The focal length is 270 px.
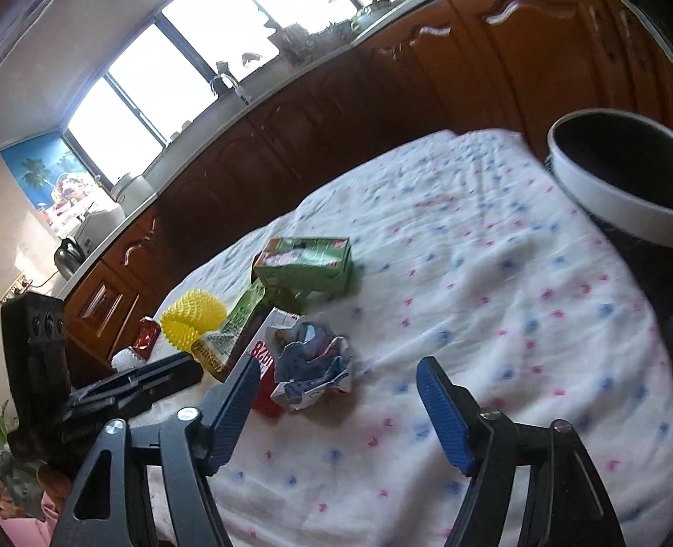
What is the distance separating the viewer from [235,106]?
5.331 feet

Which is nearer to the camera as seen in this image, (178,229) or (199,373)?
(199,373)

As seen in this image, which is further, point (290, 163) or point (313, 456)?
point (290, 163)

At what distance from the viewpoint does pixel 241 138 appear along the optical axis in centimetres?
131.8

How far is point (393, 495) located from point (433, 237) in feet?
0.655

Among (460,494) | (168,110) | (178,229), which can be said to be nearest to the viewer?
(460,494)

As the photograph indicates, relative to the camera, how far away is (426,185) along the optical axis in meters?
0.291

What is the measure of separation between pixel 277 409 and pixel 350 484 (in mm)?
92

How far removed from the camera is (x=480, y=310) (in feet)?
0.523

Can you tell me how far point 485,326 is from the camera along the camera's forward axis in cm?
15.1

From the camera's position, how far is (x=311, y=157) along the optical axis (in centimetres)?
146.2

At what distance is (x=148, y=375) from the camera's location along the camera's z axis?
13.4 centimetres

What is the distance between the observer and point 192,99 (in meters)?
1.629

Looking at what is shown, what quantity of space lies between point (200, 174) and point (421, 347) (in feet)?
5.217

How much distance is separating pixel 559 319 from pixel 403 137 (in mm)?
1621

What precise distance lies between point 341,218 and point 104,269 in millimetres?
1016

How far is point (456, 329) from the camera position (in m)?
0.160

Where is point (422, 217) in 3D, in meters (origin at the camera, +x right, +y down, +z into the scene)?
(0.084, -0.055, 0.257)

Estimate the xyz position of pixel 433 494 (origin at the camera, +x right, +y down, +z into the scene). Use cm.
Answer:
(4.9, 11.0, 9.8)

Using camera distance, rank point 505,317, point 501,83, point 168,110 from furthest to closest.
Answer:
point 168,110
point 501,83
point 505,317

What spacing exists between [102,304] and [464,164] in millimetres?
1113

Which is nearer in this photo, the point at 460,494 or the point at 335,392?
the point at 460,494

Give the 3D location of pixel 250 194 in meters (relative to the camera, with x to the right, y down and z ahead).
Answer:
(-0.498, -0.465, 1.505)
